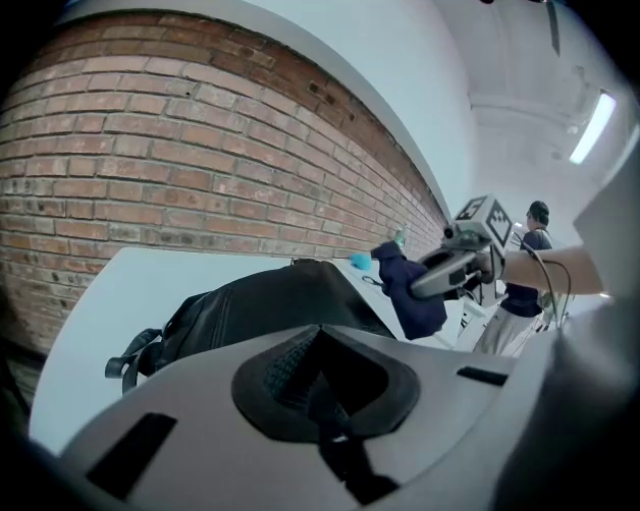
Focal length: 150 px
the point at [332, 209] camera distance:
0.637 m
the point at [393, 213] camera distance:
0.931 m
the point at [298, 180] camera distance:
0.498 m
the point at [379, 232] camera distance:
0.921 m
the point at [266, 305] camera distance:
0.201 m
